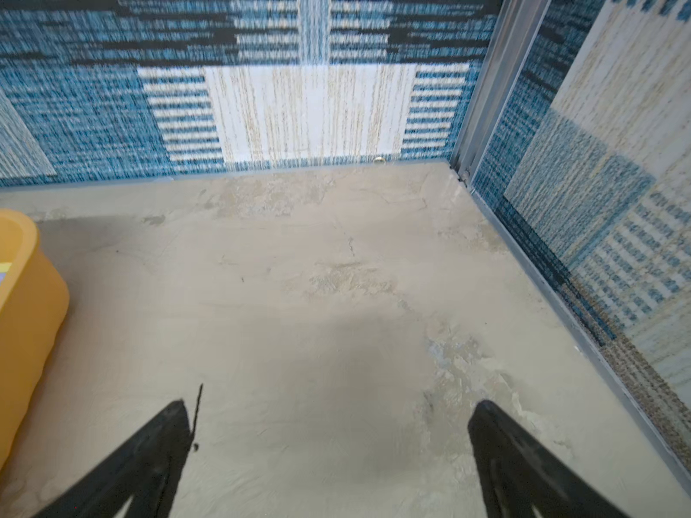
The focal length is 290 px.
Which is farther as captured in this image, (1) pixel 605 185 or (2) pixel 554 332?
(1) pixel 605 185

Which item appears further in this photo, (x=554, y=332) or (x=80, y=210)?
(x=80, y=210)

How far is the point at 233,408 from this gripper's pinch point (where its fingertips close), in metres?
0.14

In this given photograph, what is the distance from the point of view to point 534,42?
335 mm

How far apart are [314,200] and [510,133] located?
0.27 meters

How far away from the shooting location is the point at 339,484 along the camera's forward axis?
0.18 m

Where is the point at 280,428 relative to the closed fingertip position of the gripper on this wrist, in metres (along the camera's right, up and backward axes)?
(-0.040, -0.056, -0.098)

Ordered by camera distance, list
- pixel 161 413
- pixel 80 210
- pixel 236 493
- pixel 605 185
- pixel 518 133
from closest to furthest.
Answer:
pixel 161 413 < pixel 236 493 < pixel 605 185 < pixel 80 210 < pixel 518 133

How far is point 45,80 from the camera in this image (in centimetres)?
29.5

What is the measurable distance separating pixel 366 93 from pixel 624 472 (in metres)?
0.40

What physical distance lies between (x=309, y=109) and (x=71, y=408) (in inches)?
14.13

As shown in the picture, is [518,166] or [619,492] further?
[518,166]

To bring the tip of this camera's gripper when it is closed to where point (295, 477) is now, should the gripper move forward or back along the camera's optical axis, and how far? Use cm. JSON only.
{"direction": "forward", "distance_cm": 8.3}

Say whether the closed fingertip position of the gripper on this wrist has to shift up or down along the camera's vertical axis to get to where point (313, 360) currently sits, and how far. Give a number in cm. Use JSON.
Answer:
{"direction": "down", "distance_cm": 2.3}

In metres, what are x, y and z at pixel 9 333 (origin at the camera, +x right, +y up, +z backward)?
(-0.203, -0.042, -0.165)

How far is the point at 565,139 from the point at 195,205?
15.96 inches

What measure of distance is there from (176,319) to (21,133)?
0.32 metres

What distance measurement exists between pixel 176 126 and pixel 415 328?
357mm

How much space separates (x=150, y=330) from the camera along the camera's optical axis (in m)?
0.23

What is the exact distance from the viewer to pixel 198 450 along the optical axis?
0.18 metres

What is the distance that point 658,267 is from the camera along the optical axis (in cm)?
25.0

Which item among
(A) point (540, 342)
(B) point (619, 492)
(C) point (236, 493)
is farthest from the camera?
(A) point (540, 342)

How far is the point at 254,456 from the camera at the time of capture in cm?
18.3

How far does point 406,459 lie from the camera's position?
19.0 cm

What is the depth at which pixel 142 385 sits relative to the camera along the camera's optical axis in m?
0.20

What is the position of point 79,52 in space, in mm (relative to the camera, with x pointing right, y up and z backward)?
(-278, 200, -286)

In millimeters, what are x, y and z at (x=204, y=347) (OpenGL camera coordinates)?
(-111, -65, -224)
